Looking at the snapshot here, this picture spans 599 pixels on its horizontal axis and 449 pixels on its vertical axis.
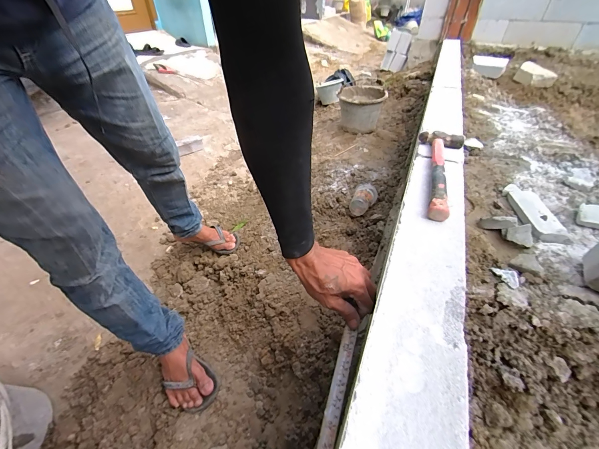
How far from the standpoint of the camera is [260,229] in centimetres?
106.6

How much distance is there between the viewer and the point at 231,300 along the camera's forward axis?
864 mm

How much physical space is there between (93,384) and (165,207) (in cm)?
53.8

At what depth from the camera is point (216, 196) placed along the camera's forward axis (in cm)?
138.4

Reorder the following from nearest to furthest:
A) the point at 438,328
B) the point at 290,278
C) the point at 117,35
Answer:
the point at 438,328 → the point at 117,35 → the point at 290,278

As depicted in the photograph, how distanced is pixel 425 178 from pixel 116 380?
944 mm

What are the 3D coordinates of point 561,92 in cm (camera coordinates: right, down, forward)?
(170.2, -85.7, 179.3)

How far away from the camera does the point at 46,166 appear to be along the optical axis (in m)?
0.412

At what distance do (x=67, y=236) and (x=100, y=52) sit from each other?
0.307 meters

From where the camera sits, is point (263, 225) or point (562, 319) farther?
point (263, 225)

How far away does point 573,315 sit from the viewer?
1.857 ft

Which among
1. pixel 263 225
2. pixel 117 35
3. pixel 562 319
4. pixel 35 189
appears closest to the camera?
pixel 35 189

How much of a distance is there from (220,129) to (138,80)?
131.5cm

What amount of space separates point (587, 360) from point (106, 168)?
1.865m

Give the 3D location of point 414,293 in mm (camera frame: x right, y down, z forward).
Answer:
(140, 85, 336)

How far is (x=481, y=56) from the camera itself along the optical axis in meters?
2.127

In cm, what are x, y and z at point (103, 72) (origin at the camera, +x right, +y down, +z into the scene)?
(-33.5, -26.1, 47.3)

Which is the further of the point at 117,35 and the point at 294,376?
the point at 294,376

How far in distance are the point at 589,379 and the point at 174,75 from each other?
262.7 cm

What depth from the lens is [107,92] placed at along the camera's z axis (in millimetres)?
506

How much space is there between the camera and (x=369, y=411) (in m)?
0.245

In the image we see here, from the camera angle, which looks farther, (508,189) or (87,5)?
(508,189)

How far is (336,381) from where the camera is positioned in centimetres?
36.9
